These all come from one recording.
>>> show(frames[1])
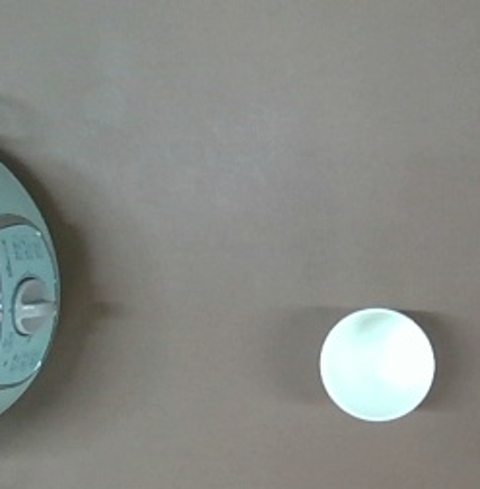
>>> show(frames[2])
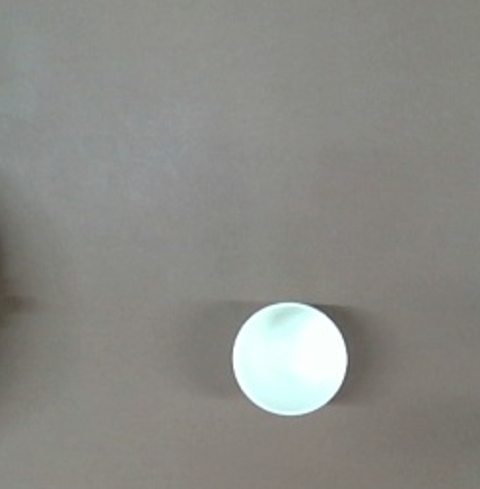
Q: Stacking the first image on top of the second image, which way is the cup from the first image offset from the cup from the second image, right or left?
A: right
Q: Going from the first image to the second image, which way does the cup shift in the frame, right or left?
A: left
